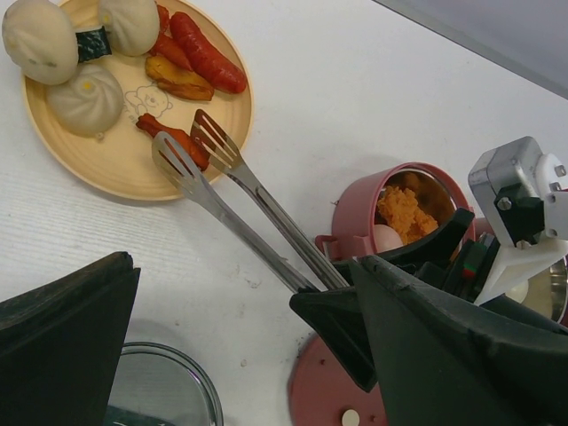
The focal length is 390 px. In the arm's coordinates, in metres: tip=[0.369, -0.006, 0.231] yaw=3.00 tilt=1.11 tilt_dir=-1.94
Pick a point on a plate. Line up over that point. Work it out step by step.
Plate: at (110, 161)
Going straight down, the gripper lands at: (156, 274)
Offset right in the picture ≈ -0.046 m
Offset up in the picture ≈ 0.096 m
Picture right, in the arm's axes = (cos(yaw), sin(yaw)) = (cos(3.00), sin(3.00)) = (-0.990, 0.141)
Picture up, in the arm's axes = (-sin(yaw), cos(yaw)) = (-0.141, -0.990)
Move = offset right × picture right + offset up × picture up = -0.046 × (-0.990, 0.141) + 0.096 × (-0.141, -0.990) = (0.032, -0.102) m
Target = tip + move = (0.369, -0.006) + (0.032, -0.102) = (0.401, -0.108) m
Distance to move = √(0.032² + (-0.102)²) = 0.107 m
Lined up already (within 0.02 m)? 0.107 ≥ 0.02, so no
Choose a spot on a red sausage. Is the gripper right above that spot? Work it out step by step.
Red sausage: at (215, 68)
Going straight down, the gripper lands at: (156, 274)
Offset right in the picture ≈ 0.038 m
Offset up in the picture ≈ 0.189 m
Picture right, in the arm's axes = (cos(yaw), sin(yaw)) = (cos(3.00), sin(3.00)) = (-0.990, 0.141)
Picture up, in the arm's axes = (-sin(yaw), cos(yaw)) = (-0.141, -0.990)
Move = offset right × picture right + offset up × picture up = 0.038 × (-0.990, 0.141) + 0.189 × (-0.141, -0.990) = (-0.064, -0.182) m
Target = tip + move = (0.369, -0.006) + (-0.064, -0.182) = (0.305, -0.188) m
Distance to move = √((-0.064)² + (-0.182)²) = 0.193 m
Lined up (within 0.02 m)? 0.193 ≥ 0.02, so no
